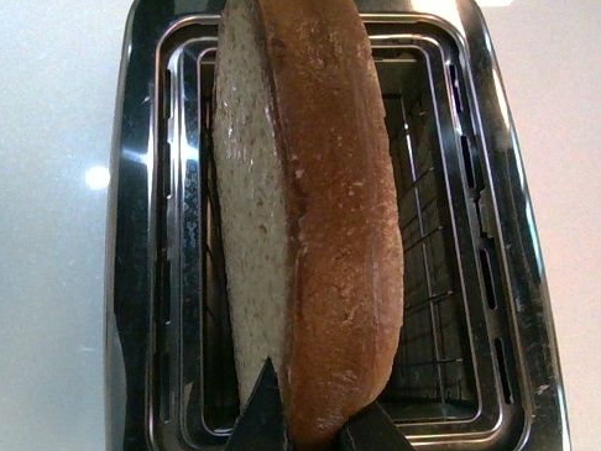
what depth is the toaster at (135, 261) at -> Maybe 163 millimeters.
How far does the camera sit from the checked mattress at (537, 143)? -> No checked mattress in view, so I can't say.
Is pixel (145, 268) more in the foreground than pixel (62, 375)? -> Yes.
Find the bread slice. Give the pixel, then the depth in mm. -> (324, 197), 73 millimeters
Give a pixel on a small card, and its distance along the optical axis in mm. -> This image doesn't seem to have a small card in it.
